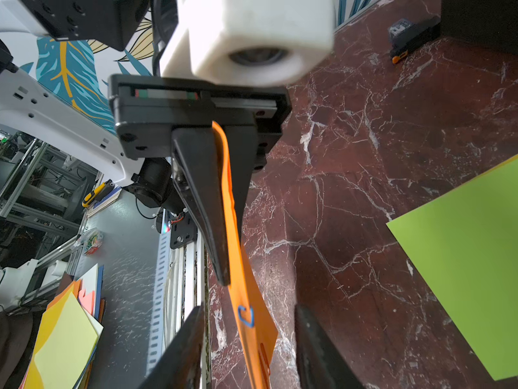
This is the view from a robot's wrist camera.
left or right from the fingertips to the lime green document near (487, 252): right
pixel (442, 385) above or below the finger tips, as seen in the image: below
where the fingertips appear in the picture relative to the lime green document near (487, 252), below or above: below
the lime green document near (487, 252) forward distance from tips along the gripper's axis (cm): 10.9
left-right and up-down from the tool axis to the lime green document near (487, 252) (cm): 23.8 right, 6.0 down
